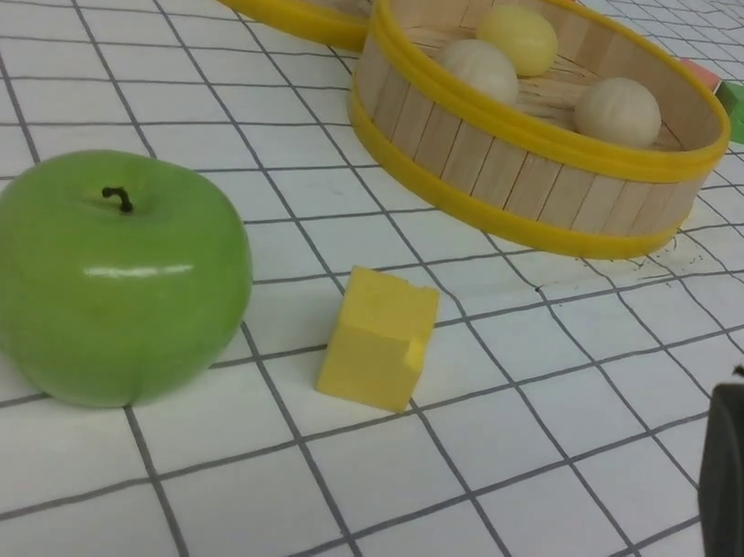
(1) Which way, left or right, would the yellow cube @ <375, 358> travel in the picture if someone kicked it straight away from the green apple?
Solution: right
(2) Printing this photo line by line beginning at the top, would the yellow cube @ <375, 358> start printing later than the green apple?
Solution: yes
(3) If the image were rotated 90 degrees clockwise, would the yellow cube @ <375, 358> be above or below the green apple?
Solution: below
